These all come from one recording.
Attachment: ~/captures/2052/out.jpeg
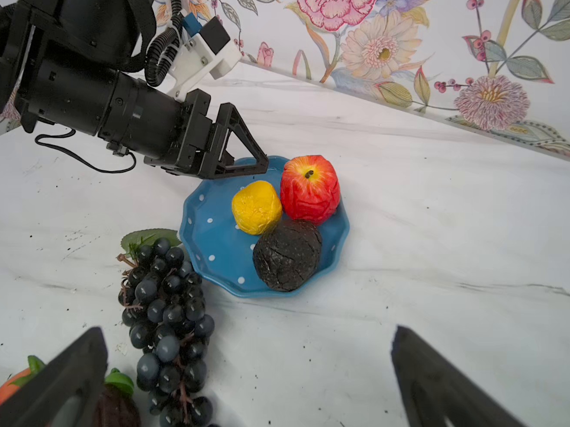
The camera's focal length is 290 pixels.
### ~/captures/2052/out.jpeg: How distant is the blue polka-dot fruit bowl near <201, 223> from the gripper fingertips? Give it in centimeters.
27.2

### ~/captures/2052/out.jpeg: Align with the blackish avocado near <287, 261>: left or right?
right

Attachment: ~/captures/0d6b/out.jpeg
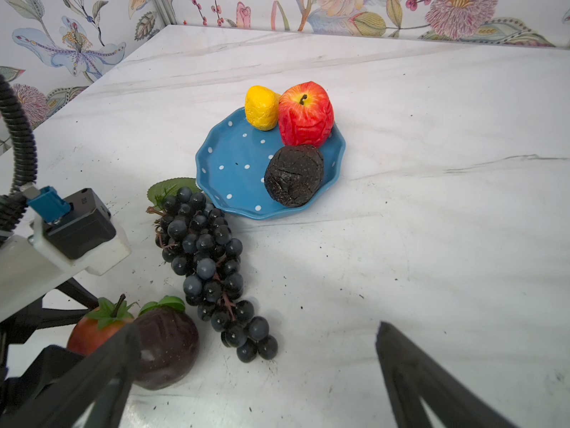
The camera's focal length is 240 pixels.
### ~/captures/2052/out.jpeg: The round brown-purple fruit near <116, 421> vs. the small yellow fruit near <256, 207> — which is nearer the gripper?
round brown-purple fruit

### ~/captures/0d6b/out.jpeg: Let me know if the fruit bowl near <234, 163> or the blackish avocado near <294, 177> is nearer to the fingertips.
blackish avocado

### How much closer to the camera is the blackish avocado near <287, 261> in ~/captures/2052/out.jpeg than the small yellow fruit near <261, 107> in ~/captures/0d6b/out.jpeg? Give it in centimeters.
5.4

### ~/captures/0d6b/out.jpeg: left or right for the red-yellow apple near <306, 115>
right

